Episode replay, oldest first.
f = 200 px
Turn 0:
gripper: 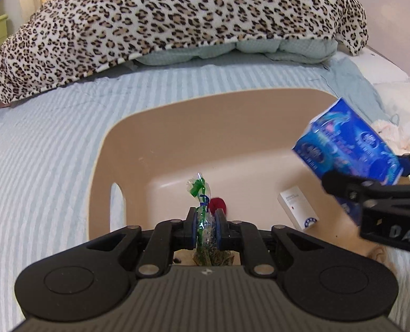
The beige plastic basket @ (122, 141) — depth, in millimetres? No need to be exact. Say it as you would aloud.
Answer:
Two hundred millimetres.
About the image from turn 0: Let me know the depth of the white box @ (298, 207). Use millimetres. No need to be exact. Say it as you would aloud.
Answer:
Two hundred thirty-four millimetres.
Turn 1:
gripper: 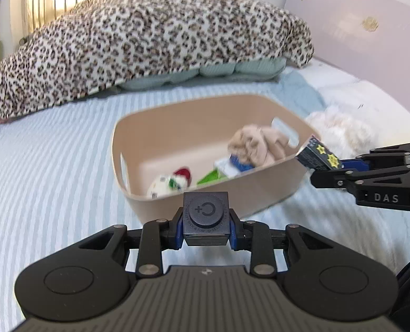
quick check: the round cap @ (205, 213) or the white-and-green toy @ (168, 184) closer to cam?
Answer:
The round cap.
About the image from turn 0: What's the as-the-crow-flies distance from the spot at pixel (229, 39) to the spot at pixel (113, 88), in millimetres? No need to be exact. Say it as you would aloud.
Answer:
Three hundred thirty-four millimetres.
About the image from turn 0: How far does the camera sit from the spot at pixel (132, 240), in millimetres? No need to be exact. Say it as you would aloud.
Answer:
Eighty millimetres.
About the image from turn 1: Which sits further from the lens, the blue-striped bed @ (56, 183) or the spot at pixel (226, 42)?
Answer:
The spot at pixel (226, 42).
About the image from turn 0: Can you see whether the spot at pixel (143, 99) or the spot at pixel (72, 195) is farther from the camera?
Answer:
The spot at pixel (143, 99).
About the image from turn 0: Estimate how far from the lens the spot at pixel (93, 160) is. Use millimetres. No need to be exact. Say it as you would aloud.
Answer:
Two hundred ninety-three millimetres.
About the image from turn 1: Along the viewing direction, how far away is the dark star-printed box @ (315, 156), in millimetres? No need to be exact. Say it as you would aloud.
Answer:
One hundred seventy-two millimetres.
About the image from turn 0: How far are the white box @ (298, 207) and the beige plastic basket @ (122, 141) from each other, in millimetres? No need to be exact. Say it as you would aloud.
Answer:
Two hundred thirty millimetres.
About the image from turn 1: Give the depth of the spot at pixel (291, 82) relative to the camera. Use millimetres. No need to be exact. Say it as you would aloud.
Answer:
Seven hundred two millimetres.
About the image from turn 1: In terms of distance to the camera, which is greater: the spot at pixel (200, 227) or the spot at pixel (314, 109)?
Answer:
The spot at pixel (314, 109).
